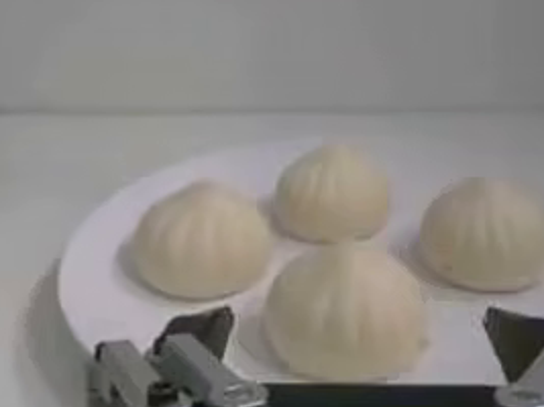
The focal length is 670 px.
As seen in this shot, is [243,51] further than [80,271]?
Yes

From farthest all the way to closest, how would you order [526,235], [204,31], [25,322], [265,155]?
[204,31] → [265,155] → [25,322] → [526,235]

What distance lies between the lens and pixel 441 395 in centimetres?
16.2

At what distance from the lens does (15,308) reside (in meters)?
0.42

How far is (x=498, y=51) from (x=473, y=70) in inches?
1.12

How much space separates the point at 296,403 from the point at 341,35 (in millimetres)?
503

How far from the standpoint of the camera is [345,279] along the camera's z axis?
306 millimetres

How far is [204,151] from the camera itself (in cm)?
60.9

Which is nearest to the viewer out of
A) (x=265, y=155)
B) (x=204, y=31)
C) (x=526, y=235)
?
(x=526, y=235)

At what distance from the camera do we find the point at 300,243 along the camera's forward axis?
442 millimetres

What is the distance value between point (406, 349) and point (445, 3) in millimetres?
398

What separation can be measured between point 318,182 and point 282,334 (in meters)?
0.13

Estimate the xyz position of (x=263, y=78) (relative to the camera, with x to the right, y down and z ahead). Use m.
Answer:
(-0.007, -0.121, 0.641)

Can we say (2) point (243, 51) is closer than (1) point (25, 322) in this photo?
No

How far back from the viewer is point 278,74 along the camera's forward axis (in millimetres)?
639

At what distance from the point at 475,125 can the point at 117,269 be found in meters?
0.39

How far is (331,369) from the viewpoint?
0.992 ft

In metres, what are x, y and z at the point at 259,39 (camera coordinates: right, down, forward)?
(-0.011, -0.155, 0.625)

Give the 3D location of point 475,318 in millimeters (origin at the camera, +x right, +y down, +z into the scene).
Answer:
(109, 61, 353)

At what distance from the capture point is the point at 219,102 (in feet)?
2.15

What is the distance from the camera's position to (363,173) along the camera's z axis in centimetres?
42.1

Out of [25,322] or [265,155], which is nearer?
[25,322]

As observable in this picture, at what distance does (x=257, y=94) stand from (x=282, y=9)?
3.40 inches
